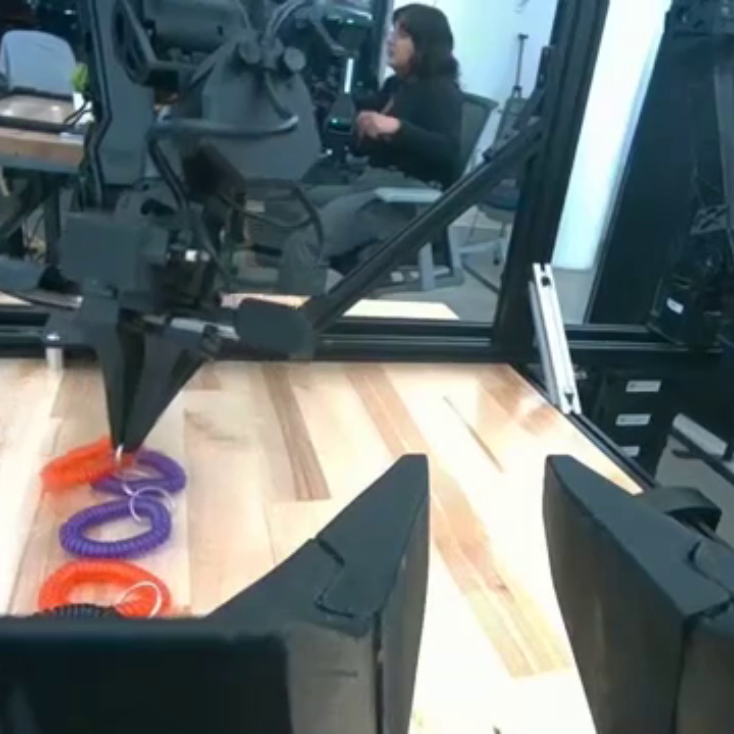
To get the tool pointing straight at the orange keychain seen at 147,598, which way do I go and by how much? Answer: left 14.8 cm, down 15.6 cm
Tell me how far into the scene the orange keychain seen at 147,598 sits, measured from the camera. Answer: ~31.9 cm
